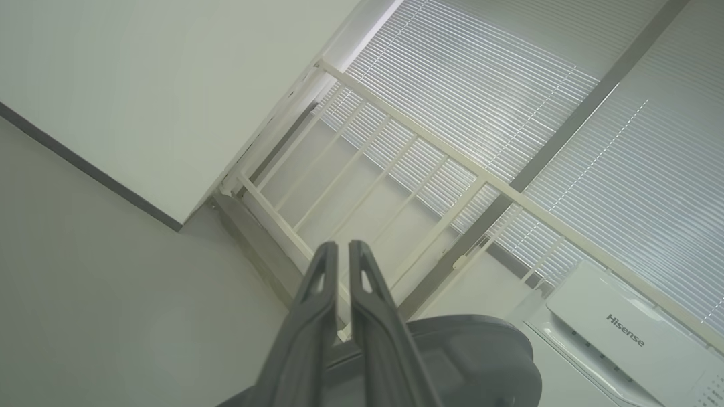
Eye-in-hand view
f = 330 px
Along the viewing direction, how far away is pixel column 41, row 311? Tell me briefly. The distance between the lens and pixel column 41, row 311 is 711 mm.
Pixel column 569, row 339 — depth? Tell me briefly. Measured from the camera, pixel column 569, row 339 is 443 mm away.
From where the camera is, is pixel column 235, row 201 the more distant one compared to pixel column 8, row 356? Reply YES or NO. YES
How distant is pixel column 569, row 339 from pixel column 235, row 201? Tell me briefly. Pixel column 235, row 201 and pixel column 569, row 339 sit about 1537 mm from each other.
